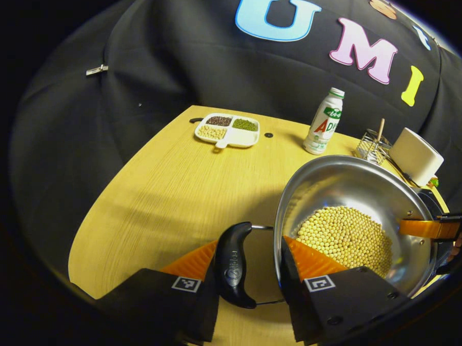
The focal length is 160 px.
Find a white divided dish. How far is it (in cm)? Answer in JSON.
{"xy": [238, 137], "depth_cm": 39.1}
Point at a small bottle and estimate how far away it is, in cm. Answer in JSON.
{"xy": [329, 112], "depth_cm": 34.8}
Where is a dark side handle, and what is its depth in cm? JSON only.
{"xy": [229, 259], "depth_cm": 9.3}
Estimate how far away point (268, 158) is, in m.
0.37
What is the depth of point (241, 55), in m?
0.47
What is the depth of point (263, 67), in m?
0.52
